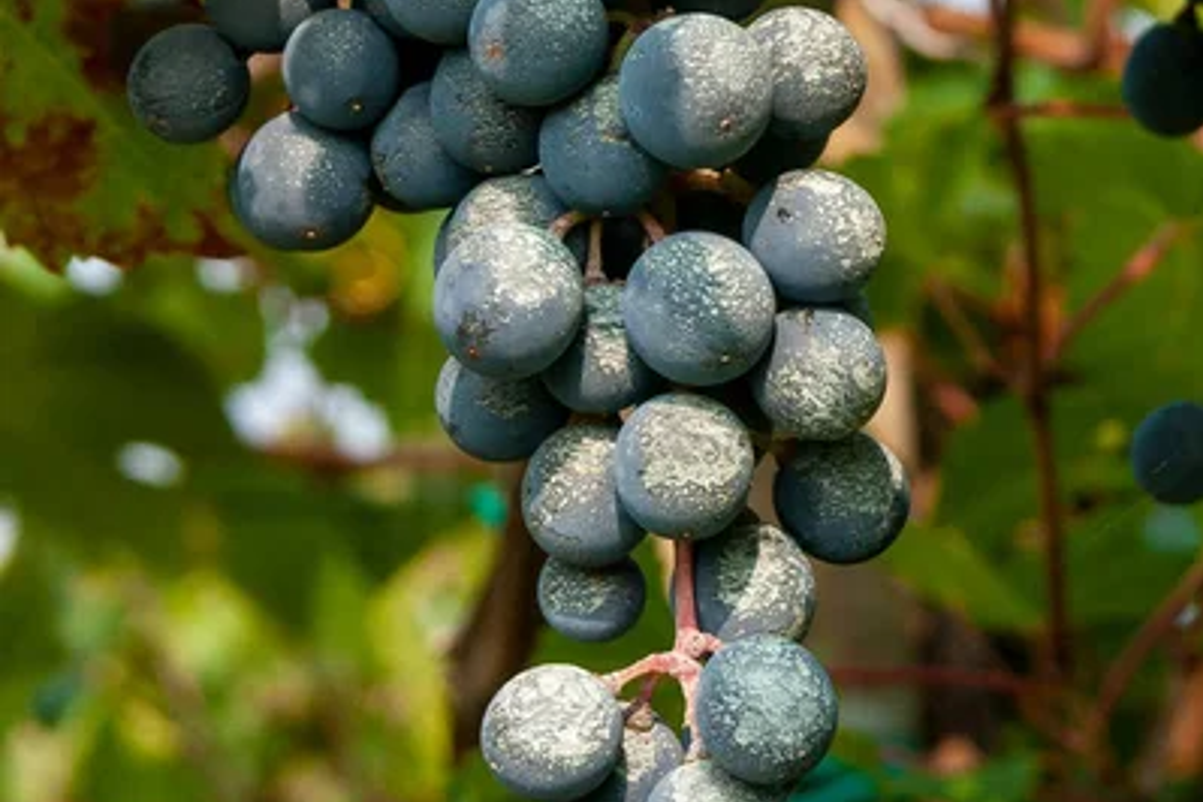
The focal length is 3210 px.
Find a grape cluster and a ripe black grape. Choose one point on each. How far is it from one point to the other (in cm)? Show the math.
Grape cluster: pixel (613, 116), depth: about 32.1 cm
Ripe black grape: pixel (767, 710), depth: about 29.9 cm
Difference across the image: about 5.7 cm
Depth difference = 32.1 - 29.9 = 2.2 cm
Total distance = sqrt(difference across the image^2 + depth difference^2) = sqrt(5.7^2 + 2.2^2) = 6.1 cm
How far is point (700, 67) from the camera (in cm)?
31.2
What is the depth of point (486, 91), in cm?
32.8
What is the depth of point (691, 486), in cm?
30.7
